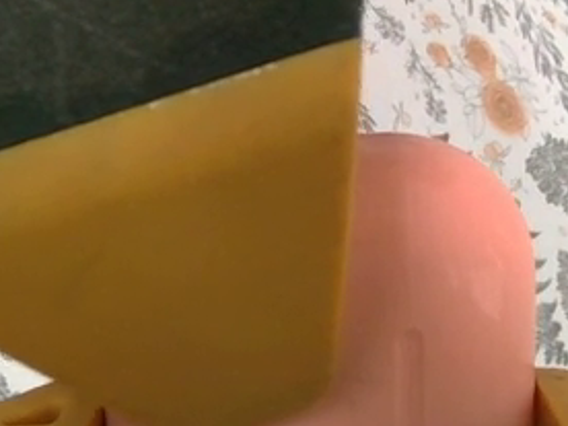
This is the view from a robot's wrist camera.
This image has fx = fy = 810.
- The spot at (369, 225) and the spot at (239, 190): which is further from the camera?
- The spot at (369, 225).
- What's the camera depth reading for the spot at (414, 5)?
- Around 53.5 centimetres.
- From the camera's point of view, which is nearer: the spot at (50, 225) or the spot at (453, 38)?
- The spot at (50, 225).
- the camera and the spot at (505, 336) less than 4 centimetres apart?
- No.
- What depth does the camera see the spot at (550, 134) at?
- Around 55.5 centimetres.
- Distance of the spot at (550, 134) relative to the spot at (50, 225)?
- Around 54.3 centimetres.
